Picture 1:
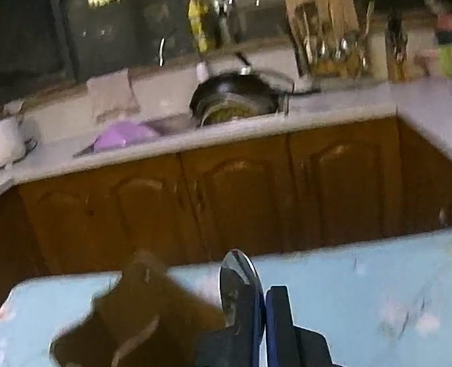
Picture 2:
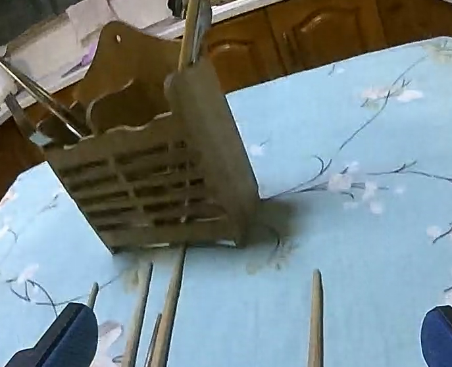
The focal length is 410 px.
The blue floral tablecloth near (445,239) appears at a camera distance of 21 cm.
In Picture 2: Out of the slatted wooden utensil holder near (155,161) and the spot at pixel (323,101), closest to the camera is the slatted wooden utensil holder near (155,161).
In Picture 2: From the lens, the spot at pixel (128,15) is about 169 cm away.
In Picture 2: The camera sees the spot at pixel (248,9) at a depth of 111 cm.
